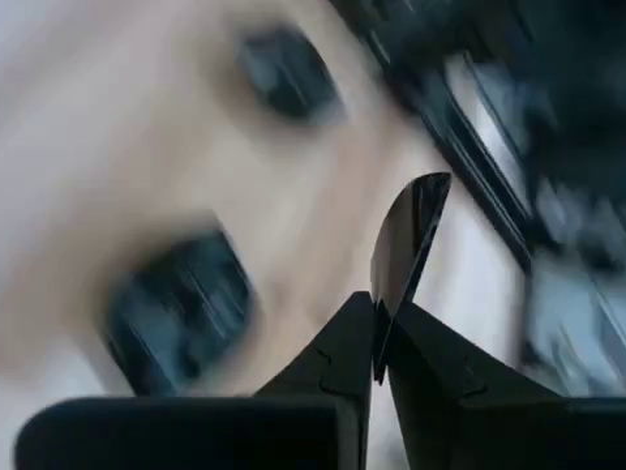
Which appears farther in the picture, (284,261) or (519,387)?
(284,261)

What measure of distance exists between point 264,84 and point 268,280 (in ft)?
0.49

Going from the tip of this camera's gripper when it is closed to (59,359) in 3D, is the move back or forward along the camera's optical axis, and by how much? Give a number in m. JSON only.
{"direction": "forward", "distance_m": 0.104}

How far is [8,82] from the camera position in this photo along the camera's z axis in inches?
8.64

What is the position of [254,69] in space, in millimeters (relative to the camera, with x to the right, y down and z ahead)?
(-44, -126, 328)

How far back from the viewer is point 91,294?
8.95 inches

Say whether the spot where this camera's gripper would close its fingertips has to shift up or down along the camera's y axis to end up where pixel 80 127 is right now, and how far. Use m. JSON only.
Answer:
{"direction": "up", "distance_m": 0.078}

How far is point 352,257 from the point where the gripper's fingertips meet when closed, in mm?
265

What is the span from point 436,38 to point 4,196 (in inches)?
16.22

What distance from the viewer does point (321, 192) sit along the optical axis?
1.185ft

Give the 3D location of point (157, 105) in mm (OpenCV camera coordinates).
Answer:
(-97, -81, 272)

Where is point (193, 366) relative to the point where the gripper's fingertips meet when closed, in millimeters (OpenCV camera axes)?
(-82, 53, 129)

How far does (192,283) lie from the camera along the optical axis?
237mm

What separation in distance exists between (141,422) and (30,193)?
222mm

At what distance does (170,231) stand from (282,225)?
89 millimetres

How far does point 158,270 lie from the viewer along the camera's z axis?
225 millimetres

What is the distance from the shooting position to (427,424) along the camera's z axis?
71 mm

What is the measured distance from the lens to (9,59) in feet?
0.73

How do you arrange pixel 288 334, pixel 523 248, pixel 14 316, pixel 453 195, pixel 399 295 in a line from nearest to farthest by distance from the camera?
pixel 399 295
pixel 14 316
pixel 288 334
pixel 453 195
pixel 523 248

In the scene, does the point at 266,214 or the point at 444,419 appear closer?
the point at 444,419

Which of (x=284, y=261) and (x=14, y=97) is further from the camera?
(x=284, y=261)

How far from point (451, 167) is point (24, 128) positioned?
452mm

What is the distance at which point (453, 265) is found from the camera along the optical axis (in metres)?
0.49

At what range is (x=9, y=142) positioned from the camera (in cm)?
21.5

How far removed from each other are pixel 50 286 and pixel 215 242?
0.08 meters

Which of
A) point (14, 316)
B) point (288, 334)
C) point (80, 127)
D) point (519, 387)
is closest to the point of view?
point (519, 387)

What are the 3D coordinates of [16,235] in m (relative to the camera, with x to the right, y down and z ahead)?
(-0.141, 0.000, 0.209)
